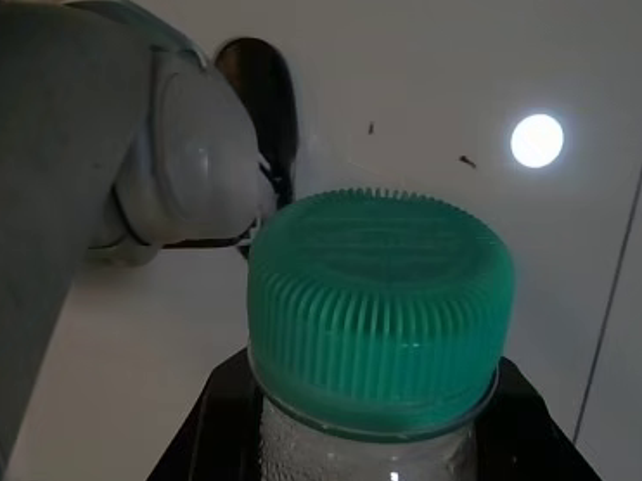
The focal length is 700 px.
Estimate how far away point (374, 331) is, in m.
0.066
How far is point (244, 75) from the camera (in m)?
0.601
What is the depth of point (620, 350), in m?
0.652
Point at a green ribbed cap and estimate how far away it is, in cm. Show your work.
Location: (383, 293)
Endpoints: (247, 302), (506, 326)
Apparent size = √((506 − 247)² + (326 − 302)²) = 260 px
Actual size ≈ 2.7 cm
Distance = focal length × actual size ÷ apparent size = 700 × 2.7 ÷ 260 = 7.3 cm
